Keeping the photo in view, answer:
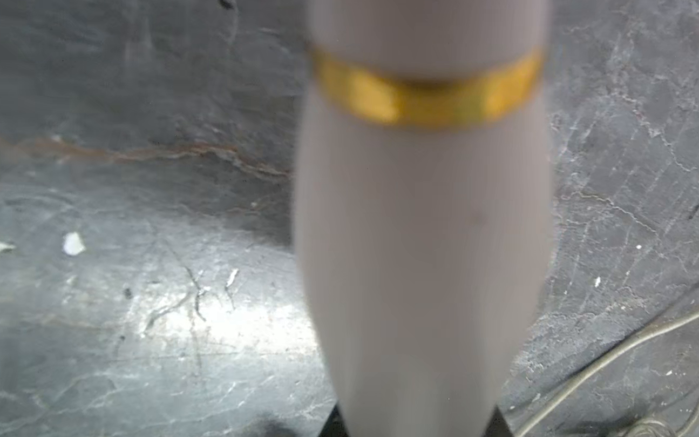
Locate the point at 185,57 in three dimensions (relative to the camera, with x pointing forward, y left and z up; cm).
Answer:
(8.0, 3.3, 3.1)

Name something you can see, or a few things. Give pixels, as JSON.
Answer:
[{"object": "electric toothbrush", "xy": [418, 235]}]

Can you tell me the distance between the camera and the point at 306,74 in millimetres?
87

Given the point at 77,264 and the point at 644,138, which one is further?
the point at 644,138

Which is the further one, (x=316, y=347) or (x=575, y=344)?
(x=575, y=344)

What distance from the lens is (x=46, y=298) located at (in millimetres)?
96

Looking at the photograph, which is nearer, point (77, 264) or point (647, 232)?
point (77, 264)

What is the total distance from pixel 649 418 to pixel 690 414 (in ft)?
0.256

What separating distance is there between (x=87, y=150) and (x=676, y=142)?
0.197 meters

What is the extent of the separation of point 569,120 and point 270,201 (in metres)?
0.099

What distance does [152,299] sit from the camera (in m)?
0.102

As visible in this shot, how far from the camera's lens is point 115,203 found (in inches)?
3.55

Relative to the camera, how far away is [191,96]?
3.30 inches

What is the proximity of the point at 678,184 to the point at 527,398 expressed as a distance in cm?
12.4

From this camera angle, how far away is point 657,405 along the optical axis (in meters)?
0.247

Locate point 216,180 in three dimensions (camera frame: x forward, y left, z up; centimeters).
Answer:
(9.3, 3.0, 0.9)

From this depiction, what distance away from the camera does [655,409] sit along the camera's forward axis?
0.814 feet

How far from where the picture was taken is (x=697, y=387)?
0.260 metres
